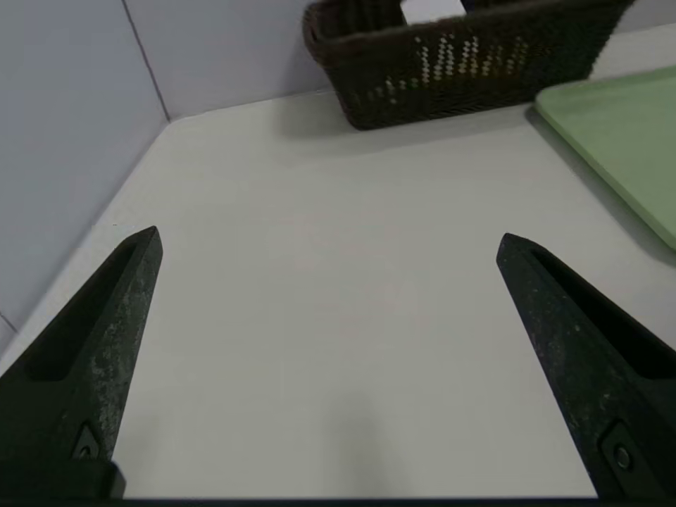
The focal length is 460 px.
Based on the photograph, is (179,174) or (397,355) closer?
(397,355)

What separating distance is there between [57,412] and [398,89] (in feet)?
1.38

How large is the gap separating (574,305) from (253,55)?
562 mm

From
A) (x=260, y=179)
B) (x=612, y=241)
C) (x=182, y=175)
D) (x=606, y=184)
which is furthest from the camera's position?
(x=182, y=175)

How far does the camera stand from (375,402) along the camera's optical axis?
22.0cm

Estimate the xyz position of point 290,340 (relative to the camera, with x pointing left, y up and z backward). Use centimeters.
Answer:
(2.8, -5.0, -25.8)

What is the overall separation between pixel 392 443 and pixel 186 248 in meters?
0.22

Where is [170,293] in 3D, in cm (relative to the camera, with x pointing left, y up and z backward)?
(11.8, -2.8, -30.9)

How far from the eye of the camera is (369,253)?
12.14 inches

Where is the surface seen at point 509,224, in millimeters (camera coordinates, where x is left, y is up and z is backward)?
(-111, 19, -309)

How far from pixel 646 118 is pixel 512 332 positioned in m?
0.26

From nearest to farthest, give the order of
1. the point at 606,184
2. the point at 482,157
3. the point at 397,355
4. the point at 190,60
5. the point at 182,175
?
the point at 397,355 < the point at 606,184 < the point at 482,157 < the point at 182,175 < the point at 190,60

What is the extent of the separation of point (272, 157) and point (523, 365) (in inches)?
12.31

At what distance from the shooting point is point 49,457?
6.0 cm

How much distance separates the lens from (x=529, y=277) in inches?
4.34

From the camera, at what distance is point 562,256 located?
10.96 inches

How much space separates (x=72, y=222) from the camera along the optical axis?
1.263 feet

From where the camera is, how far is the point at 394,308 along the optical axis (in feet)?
0.87

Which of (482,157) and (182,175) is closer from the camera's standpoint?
(482,157)

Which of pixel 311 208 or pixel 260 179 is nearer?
pixel 311 208

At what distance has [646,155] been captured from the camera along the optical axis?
0.34 m

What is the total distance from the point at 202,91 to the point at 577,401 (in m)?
0.60

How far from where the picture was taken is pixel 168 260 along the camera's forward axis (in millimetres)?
340
